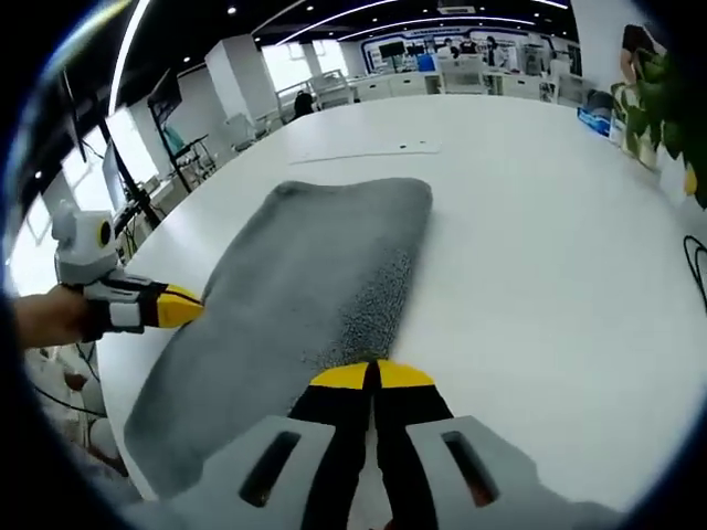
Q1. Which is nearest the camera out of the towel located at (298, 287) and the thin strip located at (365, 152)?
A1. The towel.

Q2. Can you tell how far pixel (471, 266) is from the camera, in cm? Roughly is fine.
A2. About 16 cm.

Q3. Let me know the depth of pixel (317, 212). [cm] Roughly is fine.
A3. About 22 cm.

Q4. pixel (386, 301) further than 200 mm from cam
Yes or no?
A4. No.

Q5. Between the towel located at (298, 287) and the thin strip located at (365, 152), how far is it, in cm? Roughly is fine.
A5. About 28 cm.

